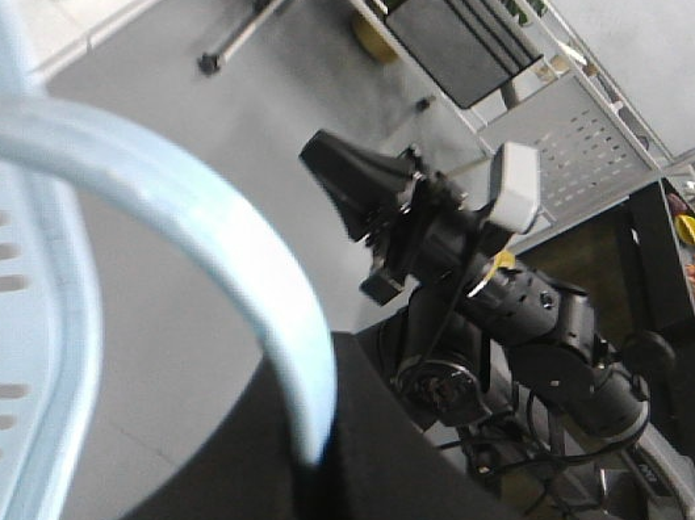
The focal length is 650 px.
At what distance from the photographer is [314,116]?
7.281 ft

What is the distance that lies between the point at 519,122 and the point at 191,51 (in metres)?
1.04

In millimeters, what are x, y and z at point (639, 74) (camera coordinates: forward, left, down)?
(1893, -837, -537)

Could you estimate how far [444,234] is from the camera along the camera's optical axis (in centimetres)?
42.5

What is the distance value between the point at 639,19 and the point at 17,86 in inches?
74.91

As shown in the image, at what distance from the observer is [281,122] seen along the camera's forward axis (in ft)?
6.77

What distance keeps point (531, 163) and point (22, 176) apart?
0.917ft

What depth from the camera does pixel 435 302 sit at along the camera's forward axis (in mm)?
496

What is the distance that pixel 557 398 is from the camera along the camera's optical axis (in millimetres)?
481

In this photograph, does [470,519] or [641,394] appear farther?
[641,394]

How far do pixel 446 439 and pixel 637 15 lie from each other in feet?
5.40

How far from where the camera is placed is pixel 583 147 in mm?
2074

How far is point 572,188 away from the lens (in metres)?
2.18

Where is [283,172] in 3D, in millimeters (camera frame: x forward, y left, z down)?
(1948, 196, -265)

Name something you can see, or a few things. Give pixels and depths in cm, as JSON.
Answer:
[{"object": "handle", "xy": [171, 180], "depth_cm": 8.4}]

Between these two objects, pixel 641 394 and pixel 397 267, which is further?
pixel 641 394

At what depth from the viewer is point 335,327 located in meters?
1.81

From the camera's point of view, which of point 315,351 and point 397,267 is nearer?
point 315,351
